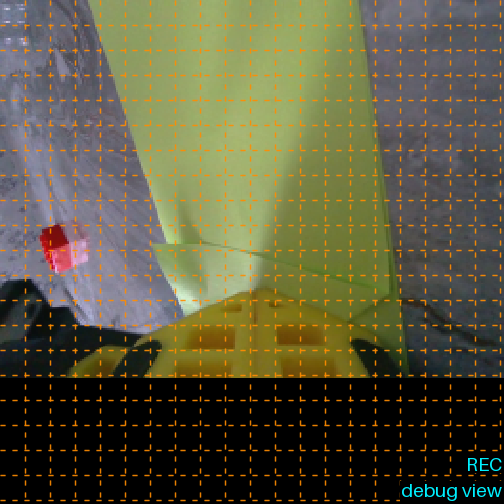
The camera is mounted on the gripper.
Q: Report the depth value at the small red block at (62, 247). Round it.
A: 14 inches
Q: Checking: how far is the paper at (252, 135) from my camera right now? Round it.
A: 3 inches
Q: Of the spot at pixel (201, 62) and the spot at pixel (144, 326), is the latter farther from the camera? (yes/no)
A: yes
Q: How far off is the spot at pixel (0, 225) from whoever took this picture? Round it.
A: 23 inches
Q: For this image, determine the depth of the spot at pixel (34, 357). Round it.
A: 4 inches
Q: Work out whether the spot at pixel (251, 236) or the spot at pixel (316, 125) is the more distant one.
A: the spot at pixel (251, 236)
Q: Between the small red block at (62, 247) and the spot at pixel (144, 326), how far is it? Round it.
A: 8 inches
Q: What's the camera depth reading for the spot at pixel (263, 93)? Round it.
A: 3 inches
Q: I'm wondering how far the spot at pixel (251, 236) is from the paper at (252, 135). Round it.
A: 1 inch
